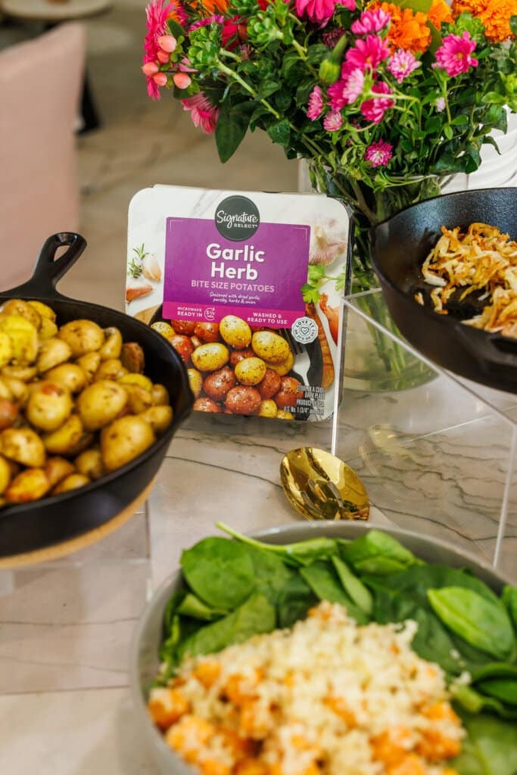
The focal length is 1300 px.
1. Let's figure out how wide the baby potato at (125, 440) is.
Approx. 27 mm.
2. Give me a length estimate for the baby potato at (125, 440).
Approx. 38 mm.
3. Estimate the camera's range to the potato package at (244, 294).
Approx. 1078 mm.
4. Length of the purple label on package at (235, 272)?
Approx. 117 mm.
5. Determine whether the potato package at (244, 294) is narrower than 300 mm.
Yes.
